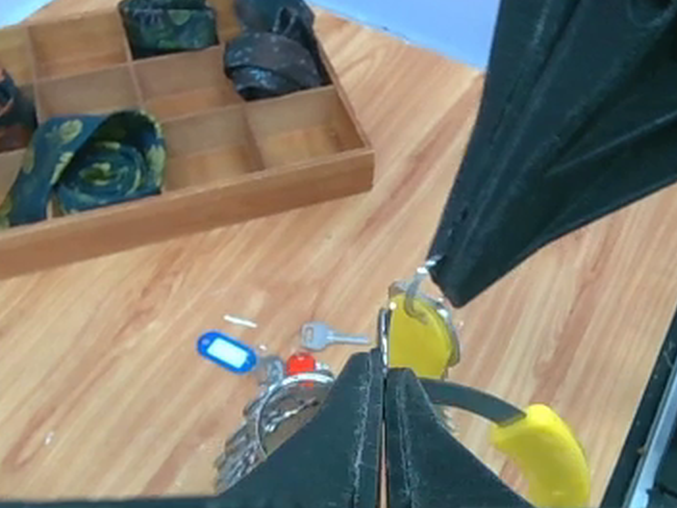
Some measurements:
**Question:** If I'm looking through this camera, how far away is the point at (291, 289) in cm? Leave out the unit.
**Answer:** 60.4

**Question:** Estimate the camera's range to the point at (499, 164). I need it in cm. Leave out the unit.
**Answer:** 16.6

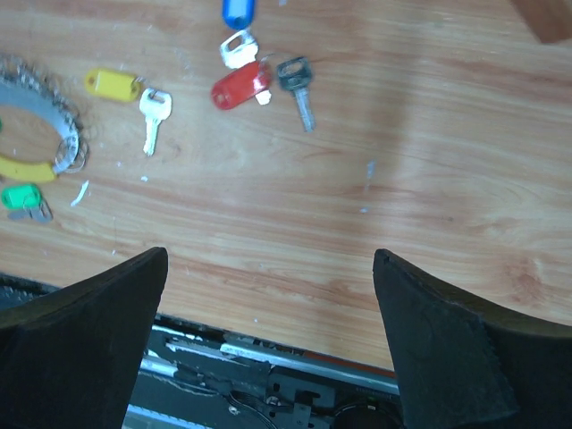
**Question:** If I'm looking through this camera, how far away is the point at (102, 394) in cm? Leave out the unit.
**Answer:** 9.8

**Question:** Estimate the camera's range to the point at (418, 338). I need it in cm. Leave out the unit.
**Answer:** 10.2

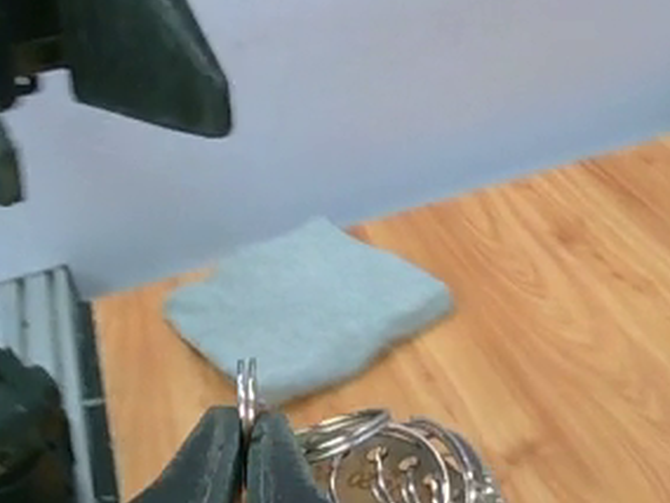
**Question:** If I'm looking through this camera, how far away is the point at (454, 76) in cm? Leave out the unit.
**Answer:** 91.1

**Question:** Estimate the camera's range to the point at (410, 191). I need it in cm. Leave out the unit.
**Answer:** 96.5

